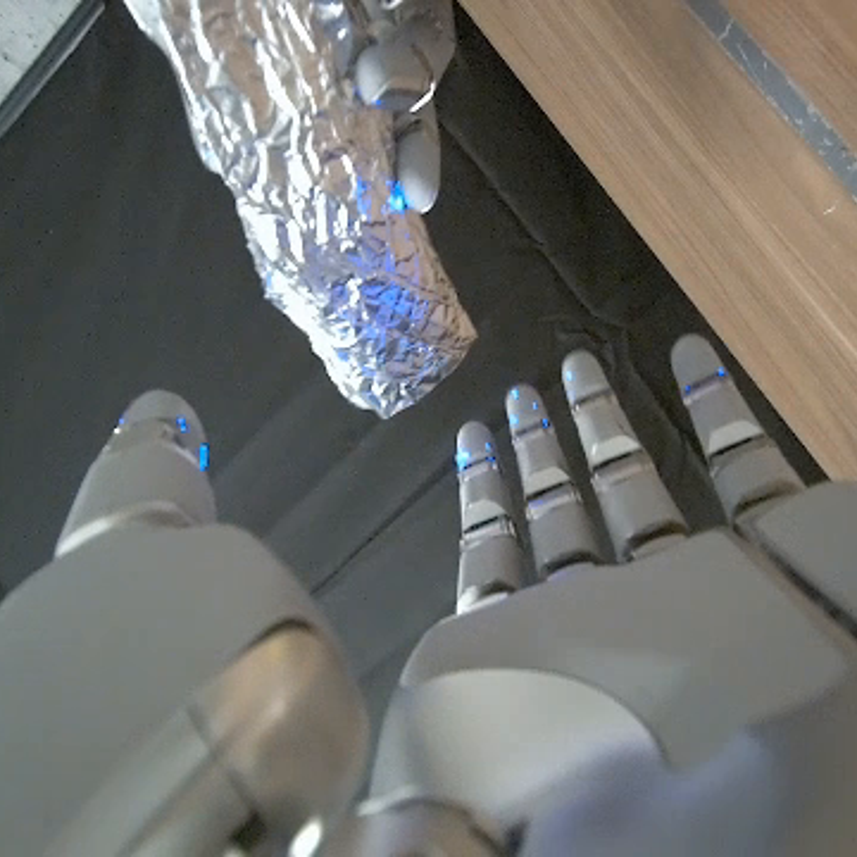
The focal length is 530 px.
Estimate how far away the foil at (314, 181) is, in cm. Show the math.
True size ≈ 5.3 cm
Edges: (241, 216), (392, 145)
Apparent size = sqrt((392 - 241)^2 + (216 - 145)^2) = 167 px
Distance from the camera = focal length * true size / apparent size = 530 * 5.3 / 167 = 16.8 cm
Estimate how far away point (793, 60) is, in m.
0.243
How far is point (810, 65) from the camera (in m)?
0.236
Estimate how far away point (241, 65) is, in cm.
14.4
